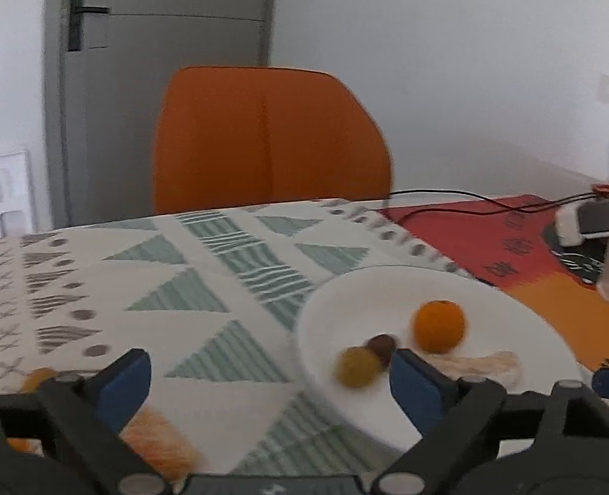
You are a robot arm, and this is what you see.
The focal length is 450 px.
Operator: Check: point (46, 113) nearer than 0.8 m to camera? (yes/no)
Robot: No
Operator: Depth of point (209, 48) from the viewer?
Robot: Depth: 1.56 m.
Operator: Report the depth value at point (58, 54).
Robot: Its depth is about 1.26 m.
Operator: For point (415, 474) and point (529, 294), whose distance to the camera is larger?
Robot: Point (529, 294) lies farther out.
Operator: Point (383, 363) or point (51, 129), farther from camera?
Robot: Point (51, 129) is further.
